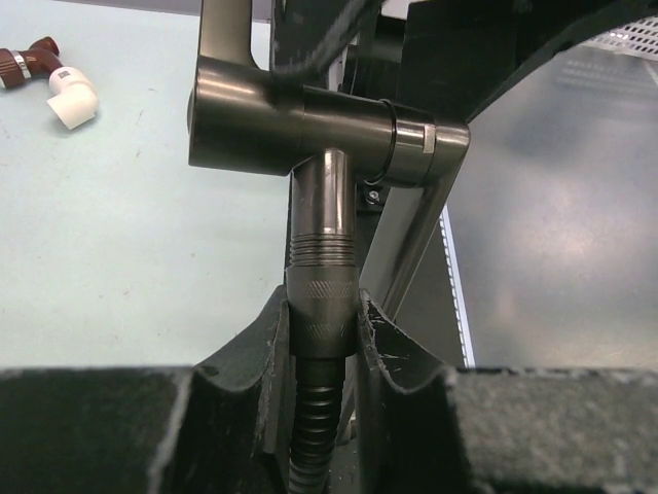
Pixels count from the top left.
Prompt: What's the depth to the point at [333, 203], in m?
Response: The camera is 0.118 meters from the point at [333, 203].

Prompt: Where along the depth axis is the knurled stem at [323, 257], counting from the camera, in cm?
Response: Around 11.6 centimeters.

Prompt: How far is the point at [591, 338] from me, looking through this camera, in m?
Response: About 0.375 meters.

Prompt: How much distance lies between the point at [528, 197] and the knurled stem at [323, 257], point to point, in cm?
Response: Best guess: 41.4 centimeters.

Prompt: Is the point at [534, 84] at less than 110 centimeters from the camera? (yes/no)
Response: Yes

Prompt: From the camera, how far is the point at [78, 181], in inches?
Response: The depth is 15.8 inches.

